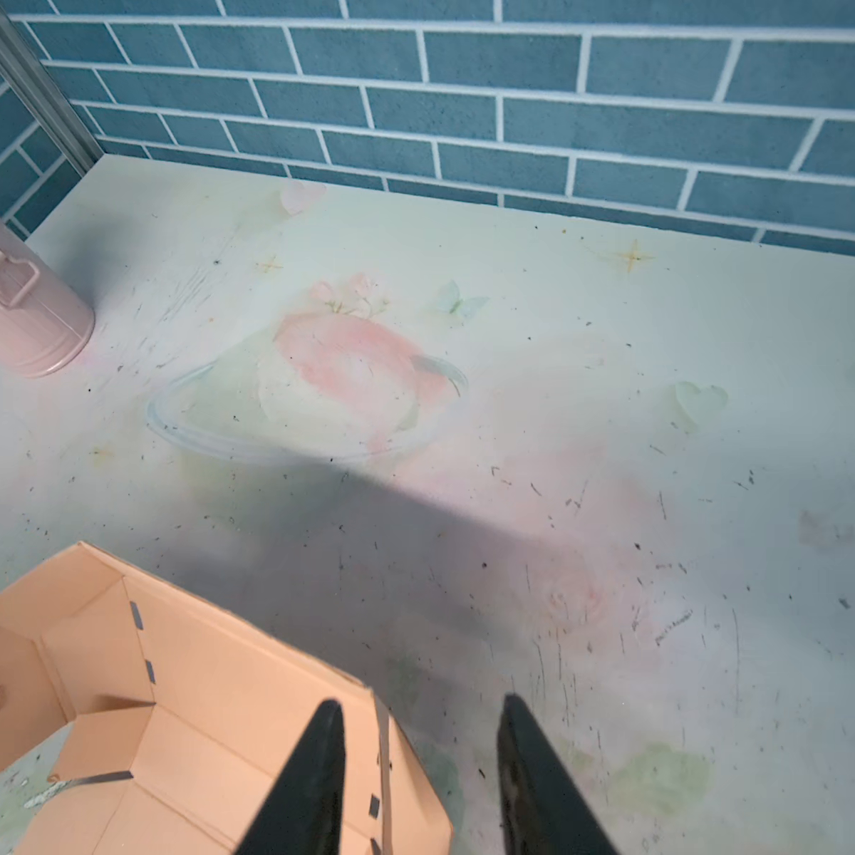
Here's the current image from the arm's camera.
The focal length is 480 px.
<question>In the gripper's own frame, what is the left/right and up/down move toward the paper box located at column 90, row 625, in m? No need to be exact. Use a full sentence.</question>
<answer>It's 0.16 m to the left and 0.09 m down in the gripper's frame.</answer>
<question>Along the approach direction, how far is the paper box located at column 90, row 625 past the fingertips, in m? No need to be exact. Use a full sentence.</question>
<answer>The along-axis distance from the fingertips to the paper box located at column 90, row 625 works out to 0.11 m.</answer>
